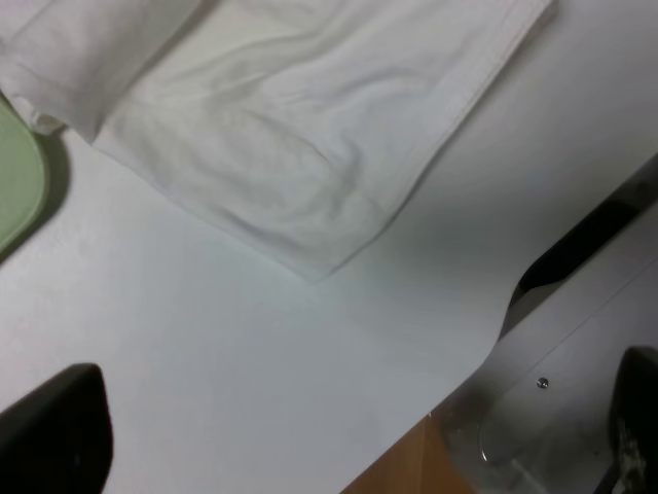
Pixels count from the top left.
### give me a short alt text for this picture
white cloth on a white table beside a green object

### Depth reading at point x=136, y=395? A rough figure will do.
32 cm.

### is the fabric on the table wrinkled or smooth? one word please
wrinkled

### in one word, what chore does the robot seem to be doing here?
folding

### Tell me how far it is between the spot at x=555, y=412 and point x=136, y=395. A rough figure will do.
36 cm.

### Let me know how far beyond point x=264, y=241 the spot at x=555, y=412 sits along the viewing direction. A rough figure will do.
22 cm.

